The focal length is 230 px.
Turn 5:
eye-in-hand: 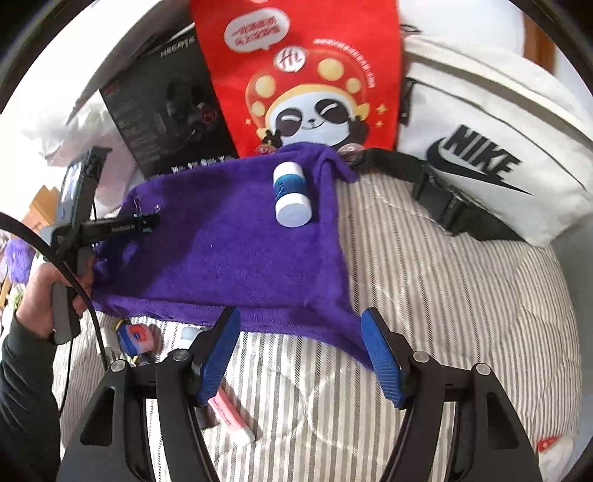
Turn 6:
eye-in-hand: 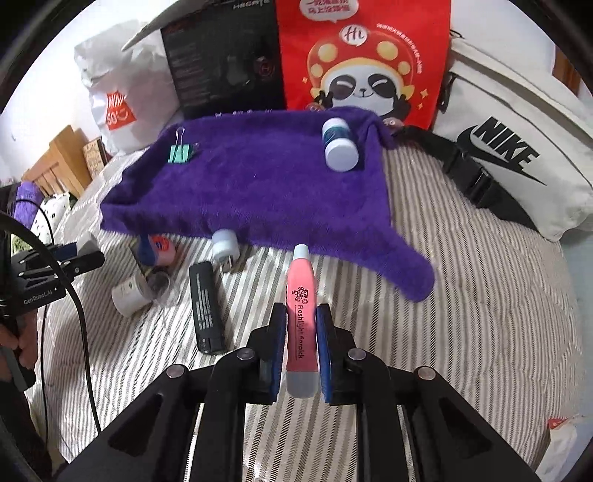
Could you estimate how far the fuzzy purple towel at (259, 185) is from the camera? 0.238 m
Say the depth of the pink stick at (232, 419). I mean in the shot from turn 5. 0.136 m
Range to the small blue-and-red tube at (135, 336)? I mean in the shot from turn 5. 0.171 m
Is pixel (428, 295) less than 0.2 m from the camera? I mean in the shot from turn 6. yes
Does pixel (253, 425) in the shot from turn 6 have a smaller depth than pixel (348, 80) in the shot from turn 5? yes
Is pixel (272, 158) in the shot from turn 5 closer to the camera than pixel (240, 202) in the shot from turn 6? no
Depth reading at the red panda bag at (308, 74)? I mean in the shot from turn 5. 0.202 m
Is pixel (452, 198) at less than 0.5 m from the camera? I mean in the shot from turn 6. yes
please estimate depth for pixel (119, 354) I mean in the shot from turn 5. 0.184 m
